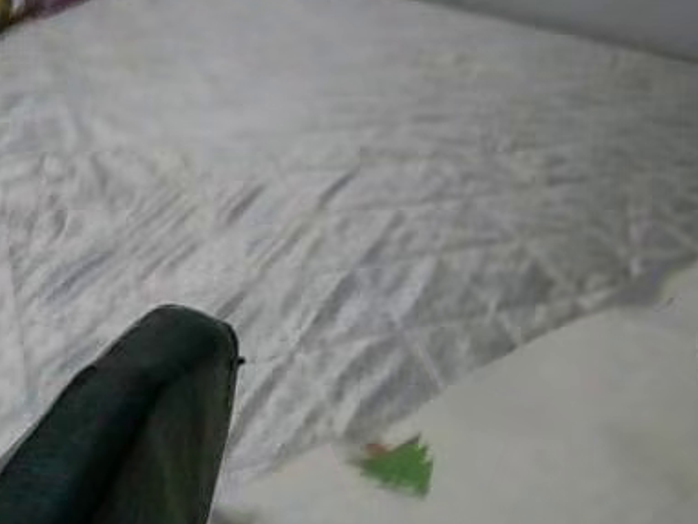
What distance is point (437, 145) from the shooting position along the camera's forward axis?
3.040 feet

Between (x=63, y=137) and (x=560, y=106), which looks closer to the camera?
(x=63, y=137)

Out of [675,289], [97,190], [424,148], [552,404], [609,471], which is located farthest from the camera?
[424,148]

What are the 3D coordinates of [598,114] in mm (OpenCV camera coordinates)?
(353, -209, 1036)

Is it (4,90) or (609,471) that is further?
(4,90)

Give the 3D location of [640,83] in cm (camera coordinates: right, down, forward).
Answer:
(45.7, -28.1, 114.3)

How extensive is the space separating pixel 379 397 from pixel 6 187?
45.7 cm

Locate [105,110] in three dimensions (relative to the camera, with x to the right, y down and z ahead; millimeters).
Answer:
(-290, -181, 933)

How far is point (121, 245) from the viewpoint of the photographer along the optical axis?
0.714 meters

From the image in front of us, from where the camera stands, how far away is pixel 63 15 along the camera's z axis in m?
1.181

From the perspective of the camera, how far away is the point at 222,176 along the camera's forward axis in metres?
0.827

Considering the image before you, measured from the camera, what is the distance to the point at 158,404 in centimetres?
7.5

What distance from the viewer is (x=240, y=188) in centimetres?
80.9

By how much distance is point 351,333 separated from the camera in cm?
63.2

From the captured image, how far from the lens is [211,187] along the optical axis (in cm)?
80.8

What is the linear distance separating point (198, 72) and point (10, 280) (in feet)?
1.551

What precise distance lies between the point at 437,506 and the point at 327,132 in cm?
65.4

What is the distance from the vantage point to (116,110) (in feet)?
3.067

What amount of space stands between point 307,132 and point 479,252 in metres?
0.298

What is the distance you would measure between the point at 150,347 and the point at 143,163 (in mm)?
789

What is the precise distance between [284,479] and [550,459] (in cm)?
13.5

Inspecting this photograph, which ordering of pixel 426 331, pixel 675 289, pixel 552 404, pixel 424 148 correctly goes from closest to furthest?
1. pixel 552 404
2. pixel 675 289
3. pixel 426 331
4. pixel 424 148

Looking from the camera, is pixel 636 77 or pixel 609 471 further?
pixel 636 77
